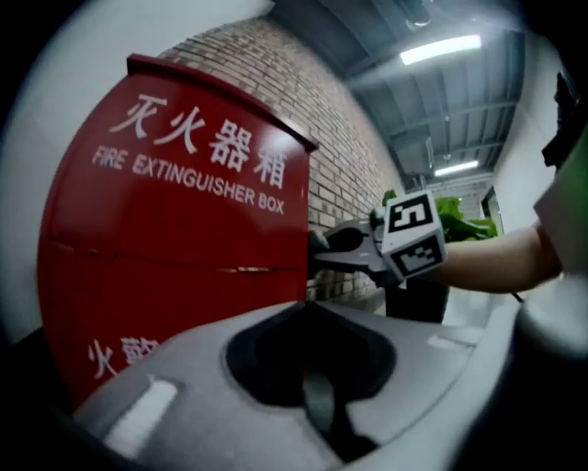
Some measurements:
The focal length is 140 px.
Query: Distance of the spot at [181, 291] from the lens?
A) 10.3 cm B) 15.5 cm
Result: A
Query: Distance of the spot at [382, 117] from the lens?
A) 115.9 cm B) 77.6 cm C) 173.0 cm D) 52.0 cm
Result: C
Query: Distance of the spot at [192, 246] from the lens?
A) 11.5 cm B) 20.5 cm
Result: A
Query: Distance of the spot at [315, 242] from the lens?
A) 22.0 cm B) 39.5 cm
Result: A
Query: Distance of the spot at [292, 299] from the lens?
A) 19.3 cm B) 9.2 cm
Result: A
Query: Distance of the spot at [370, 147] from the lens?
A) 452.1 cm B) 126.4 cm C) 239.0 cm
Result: B
